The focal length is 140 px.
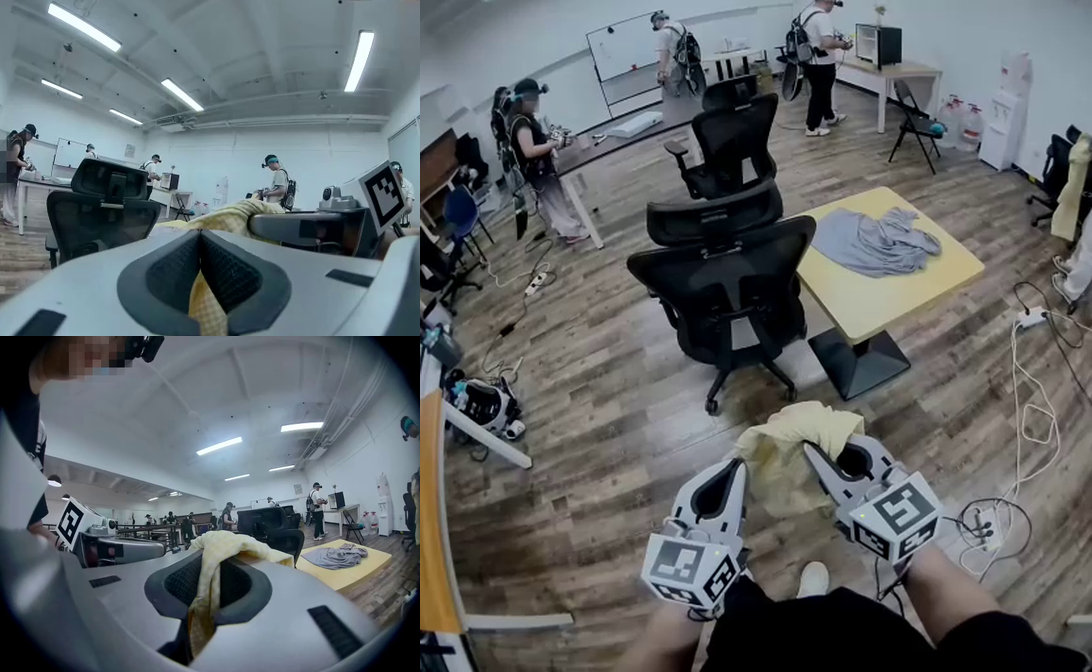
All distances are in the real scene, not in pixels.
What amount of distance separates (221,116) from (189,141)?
1512 millimetres

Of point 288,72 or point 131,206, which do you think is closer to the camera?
point 131,206

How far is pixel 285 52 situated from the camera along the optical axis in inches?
90.61

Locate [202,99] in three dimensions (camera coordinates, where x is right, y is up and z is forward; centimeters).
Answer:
(-22.7, 229.2, 444.1)

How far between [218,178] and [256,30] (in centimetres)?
383.6

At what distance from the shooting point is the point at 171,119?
4.707 metres

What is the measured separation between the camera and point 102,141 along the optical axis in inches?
184.61

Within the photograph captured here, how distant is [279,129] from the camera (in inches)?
148.70

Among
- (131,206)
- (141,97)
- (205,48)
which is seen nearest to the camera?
(131,206)

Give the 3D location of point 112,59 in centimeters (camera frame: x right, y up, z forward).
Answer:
(-237.0, 264.4, 244.8)

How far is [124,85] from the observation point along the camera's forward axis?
3540 millimetres

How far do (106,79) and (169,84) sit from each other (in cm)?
257.5

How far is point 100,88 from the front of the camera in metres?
3.546

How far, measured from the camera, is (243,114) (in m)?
4.243

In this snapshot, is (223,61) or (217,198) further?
(217,198)

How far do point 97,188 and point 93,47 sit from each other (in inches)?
153.24

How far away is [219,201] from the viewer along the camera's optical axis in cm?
418.9

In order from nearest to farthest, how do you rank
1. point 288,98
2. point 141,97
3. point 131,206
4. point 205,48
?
point 131,206, point 205,48, point 288,98, point 141,97

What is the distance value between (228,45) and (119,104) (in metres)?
4.140

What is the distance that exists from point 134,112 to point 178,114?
218.9 cm

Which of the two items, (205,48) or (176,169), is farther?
(176,169)

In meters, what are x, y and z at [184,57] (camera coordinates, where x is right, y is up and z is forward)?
(-0.551, 2.554, 2.727)

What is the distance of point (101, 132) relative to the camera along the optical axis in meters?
4.611
